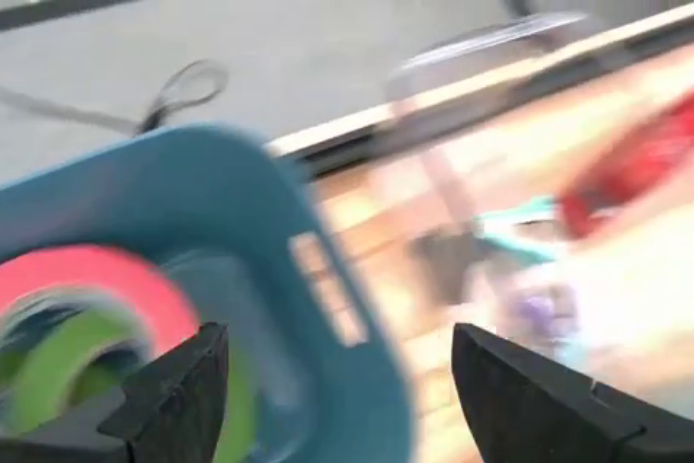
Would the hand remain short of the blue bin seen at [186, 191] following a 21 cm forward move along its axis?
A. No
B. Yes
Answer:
A
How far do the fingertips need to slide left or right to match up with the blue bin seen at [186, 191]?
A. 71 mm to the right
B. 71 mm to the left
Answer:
B
